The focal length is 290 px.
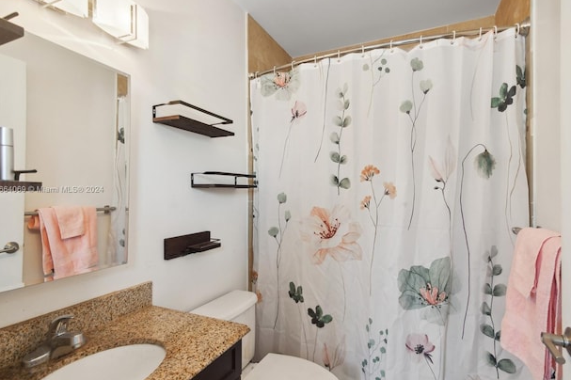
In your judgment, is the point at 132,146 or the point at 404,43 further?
the point at 404,43

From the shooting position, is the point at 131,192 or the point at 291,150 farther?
the point at 291,150

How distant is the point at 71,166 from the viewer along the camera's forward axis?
37.1 inches

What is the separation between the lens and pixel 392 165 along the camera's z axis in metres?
1.53

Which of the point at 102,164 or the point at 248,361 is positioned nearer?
the point at 102,164

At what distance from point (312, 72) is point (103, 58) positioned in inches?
42.8

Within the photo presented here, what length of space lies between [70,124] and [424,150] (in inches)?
59.3

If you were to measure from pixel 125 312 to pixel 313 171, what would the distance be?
115 cm

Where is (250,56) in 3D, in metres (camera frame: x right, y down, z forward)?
(-0.24, -0.91, 1.96)

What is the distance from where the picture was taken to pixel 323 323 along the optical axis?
1707mm

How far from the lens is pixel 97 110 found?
1025 mm

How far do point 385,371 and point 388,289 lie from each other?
1.44ft

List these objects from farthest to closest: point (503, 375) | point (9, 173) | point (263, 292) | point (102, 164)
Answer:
1. point (263, 292)
2. point (503, 375)
3. point (102, 164)
4. point (9, 173)

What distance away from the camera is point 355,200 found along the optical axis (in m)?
1.61

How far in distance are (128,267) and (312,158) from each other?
1088 millimetres

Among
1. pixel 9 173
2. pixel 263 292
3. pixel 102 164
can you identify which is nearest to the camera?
pixel 9 173

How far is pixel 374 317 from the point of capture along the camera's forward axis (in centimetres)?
157

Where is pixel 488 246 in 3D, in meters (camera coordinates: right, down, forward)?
(0.98, 0.27, 1.39)

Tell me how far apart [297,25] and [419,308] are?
6.43 feet

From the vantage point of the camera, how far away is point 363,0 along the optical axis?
1.78 meters

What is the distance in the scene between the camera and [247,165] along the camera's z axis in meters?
1.93

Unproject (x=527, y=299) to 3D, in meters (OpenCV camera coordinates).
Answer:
(0.86, 0.39, 1.03)

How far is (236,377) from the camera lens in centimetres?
98
